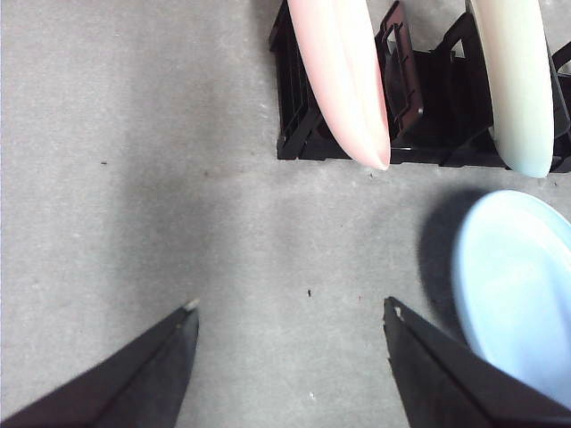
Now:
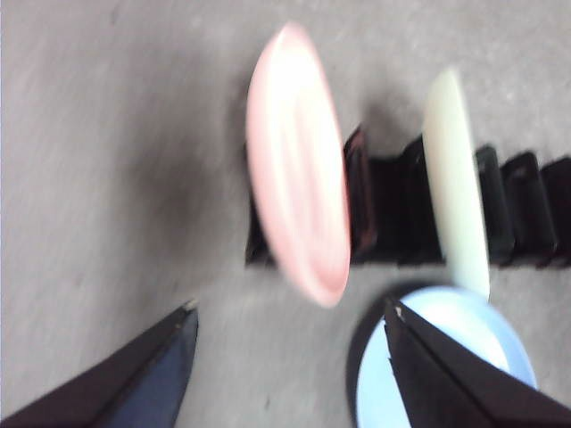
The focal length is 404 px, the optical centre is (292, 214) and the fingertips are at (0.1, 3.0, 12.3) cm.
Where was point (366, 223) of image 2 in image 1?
[408, 100]
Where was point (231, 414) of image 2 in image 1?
[271, 302]
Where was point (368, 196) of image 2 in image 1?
[411, 71]
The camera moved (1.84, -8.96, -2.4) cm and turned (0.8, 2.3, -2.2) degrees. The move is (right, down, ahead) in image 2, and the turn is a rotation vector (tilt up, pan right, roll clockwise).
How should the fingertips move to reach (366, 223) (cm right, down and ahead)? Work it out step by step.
In image 1: (408, 100)
Lens distortion: small
Corrected for the turn = (408, 100) rotated by (-0.8, -2.3, 2.2) degrees = (394, 111)
Shift in y = 111 - 223 = -112 px
Pixels from centre = 111 - 214 = -103 px
Depth = (focal length × move down - pixels from centre × move ahead) / shift = (404 × (-8.96) - (-103) × (-2.4)) / (-112) = (-3619.84 - 247.2) / (-112) = -3867.04 / (-112) = 34.5 cm
Right of the camera = (x - centre x) × depth / focal length = (366 - 292) × 34.5 / 404 = 6.3 cm
Down from the camera = (y - centre y) × depth / focal length = (223 - 214) × 34.5 / 404 = 0.8 cm
From the fingertips = (right, down, depth) - fingertips = (6.3, 0.8, 34.5) - (0.1, 3.0, 12.3) = (6.2, -2.2, 22.2) cm
Would the fingertips close on that exact spot? no
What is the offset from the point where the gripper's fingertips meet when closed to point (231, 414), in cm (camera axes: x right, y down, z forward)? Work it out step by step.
In image 1: (271, 302)
Lens distortion: small
Corrected for the turn = (271, 302) rotated by (-0.8, -2.3, 2.2) degrees = (251, 307)
Shift in y = 307 - 414 = -107 px
Pixels from centre = 307 - 214 = 93 px
Depth = (focal length × move down - pixels from centre × move ahead) / shift = (404 × (-8.96) - 93 × (-2.4)) / (-107) = (-3619.84 - (-223.2)) / (-107) = -3396.64 / (-107) = 31.7 cm
Right of the camera ≈ -4.7 cm
Down from the camera ≈ 15.6 cm
From the fingertips = (right, down, depth) - fingertips = (-4.7, 15.6, 31.7) - (0.1, 3.0, 12.3) = (-4.8, 12.6, 19.4) cm
Would the fingertips close on that exact spot? no
